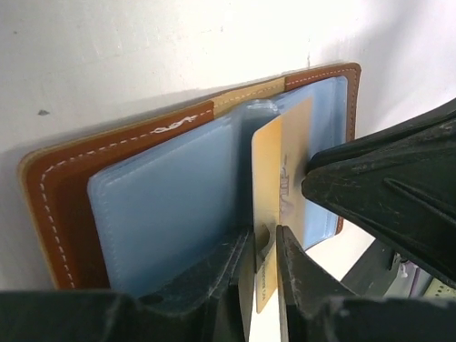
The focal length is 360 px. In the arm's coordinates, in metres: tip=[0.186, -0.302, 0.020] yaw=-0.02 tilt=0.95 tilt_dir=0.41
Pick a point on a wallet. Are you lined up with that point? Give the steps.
Wallet: pixel (196, 145)
Going straight down, the gripper lands at: (241, 216)
Gap right in the image ≈ -0.027 m
Gap up in the image ≈ 0.045 m
Image right, in the arm's axes = (cos(yaw), sin(yaw)) = (cos(-0.02), sin(-0.02)) = (1.000, -0.020)
Image up, in the arm's axes = (-sin(yaw), cos(yaw)) = (0.020, 1.000)
Move = gap right · image right + gap up · image up = -0.027 · (1.000, -0.020) + 0.045 · (0.020, 1.000) = (-0.026, 0.046) m
New position = tip + move = (0.186, -0.302) + (-0.026, 0.046) = (0.160, -0.256) m
Distance to move = √((-0.026)² + 0.046²) = 0.053 m
Lined up (within 0.02 m)? 0.053 ≥ 0.02, so no
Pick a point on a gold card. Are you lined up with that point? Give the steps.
Gold card: pixel (279, 143)
Going straight down, the gripper lands at: (241, 216)
Gap right in the image ≈ 0.011 m
Gap up in the image ≈ 0.033 m
Image right, in the arm's axes = (cos(yaw), sin(yaw)) = (cos(-0.02), sin(-0.02)) = (1.000, -0.020)
Image up, in the arm's axes = (-sin(yaw), cos(yaw)) = (0.020, 1.000)
Move = gap right · image right + gap up · image up = 0.011 · (1.000, -0.020) + 0.033 · (0.020, 1.000) = (0.012, 0.033) m
New position = tip + move = (0.186, -0.302) + (0.012, 0.033) = (0.198, -0.269) m
Distance to move = √(0.012² + 0.033²) = 0.035 m
Lined up (within 0.02 m)? 0.035 ≥ 0.02, so no
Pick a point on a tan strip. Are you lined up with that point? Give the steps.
Tan strip: pixel (269, 88)
Going straight down, the gripper lands at: (241, 216)
Gap right in the image ≈ 0.017 m
Gap up in the image ≈ 0.052 m
Image right, in the arm's axes = (cos(yaw), sin(yaw)) = (cos(-0.02), sin(-0.02)) = (1.000, -0.020)
Image up, in the arm's axes = (-sin(yaw), cos(yaw)) = (0.020, 1.000)
Move = gap right · image right + gap up · image up = 0.017 · (1.000, -0.020) + 0.052 · (0.020, 1.000) = (0.018, 0.052) m
New position = tip + move = (0.186, -0.302) + (0.018, 0.052) = (0.204, -0.250) m
Distance to move = √(0.018² + 0.052²) = 0.055 m
Lined up (within 0.02 m)? 0.055 ≥ 0.02, so no
